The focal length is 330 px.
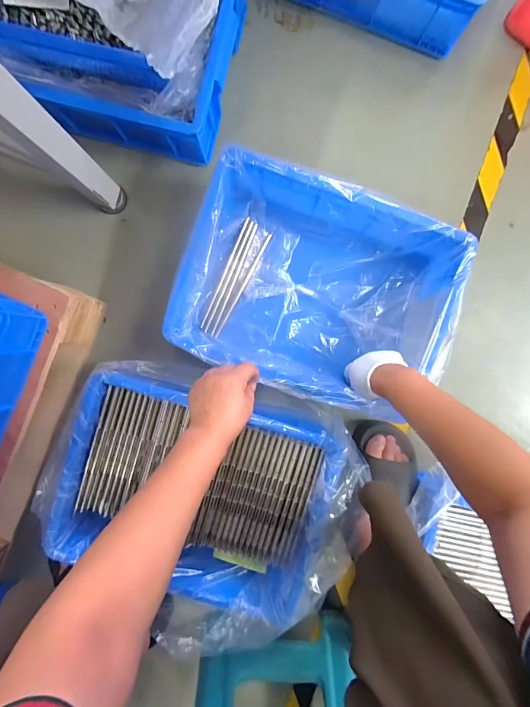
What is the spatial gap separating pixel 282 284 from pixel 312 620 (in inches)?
24.74

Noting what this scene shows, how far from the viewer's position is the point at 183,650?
47.1 centimetres

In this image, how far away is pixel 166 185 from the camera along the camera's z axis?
0.604 meters

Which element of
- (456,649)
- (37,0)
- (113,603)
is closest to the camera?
(456,649)

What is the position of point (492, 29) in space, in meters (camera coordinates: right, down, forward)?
(0.429, -0.612, 0.630)

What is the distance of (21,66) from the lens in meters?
0.492

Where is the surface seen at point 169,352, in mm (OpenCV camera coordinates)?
(-177, -3, 618)

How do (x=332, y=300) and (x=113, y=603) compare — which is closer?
(x=113, y=603)

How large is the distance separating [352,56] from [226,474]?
0.751 m

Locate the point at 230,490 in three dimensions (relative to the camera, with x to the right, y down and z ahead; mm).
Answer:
(-55, 220, 534)

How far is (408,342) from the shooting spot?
595 mm

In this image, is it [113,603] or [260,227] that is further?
[260,227]

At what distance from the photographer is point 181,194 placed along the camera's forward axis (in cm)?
61.5

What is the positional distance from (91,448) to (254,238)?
44.6cm

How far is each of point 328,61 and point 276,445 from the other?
2.223 ft

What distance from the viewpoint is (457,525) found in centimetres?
49.6

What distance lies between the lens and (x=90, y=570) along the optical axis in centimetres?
27.1

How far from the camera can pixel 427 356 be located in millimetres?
506

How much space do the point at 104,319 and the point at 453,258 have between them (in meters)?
0.608

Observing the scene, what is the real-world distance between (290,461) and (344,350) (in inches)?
8.49

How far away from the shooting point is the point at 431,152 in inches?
22.30

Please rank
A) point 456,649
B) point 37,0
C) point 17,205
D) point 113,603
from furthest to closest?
point 17,205 → point 37,0 → point 113,603 → point 456,649
